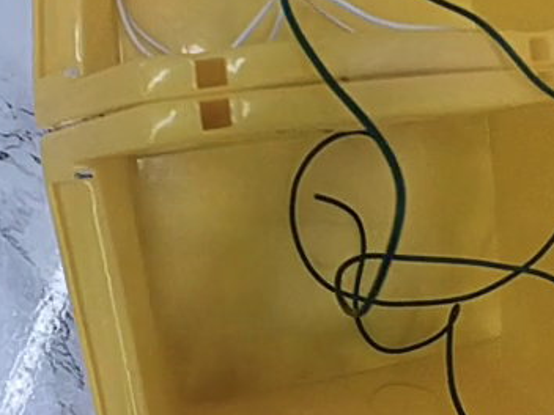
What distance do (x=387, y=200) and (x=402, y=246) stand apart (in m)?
0.019

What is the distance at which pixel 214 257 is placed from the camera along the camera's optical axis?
202 millimetres

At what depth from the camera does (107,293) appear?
0.516ft

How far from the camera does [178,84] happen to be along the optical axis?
119 millimetres

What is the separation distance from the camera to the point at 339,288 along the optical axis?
210mm

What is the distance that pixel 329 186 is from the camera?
20.5cm

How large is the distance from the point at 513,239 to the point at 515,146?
38mm

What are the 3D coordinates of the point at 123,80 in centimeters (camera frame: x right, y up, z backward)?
(-3.6, 2.9, -12.2)

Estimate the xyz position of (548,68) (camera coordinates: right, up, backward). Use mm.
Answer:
(74, 38, -133)

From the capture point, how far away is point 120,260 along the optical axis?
0.160 m

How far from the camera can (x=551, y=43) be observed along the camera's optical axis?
132 mm

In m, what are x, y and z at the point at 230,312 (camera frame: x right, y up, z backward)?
(-0.018, -0.040, -0.205)

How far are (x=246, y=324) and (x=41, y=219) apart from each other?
0.088 metres

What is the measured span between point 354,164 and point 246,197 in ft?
0.142

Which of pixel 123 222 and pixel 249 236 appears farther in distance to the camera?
pixel 249 236

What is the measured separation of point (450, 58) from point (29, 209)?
0.516 feet

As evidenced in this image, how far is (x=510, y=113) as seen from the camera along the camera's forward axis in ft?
0.634

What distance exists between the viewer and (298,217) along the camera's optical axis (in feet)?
0.673

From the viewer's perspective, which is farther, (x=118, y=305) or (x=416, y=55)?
(x=118, y=305)

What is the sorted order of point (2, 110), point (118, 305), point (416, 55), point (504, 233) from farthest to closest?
point (504, 233) > point (2, 110) > point (118, 305) > point (416, 55)

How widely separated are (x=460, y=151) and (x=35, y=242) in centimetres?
17.2

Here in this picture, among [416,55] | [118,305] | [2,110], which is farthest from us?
[2,110]

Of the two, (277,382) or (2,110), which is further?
(277,382)
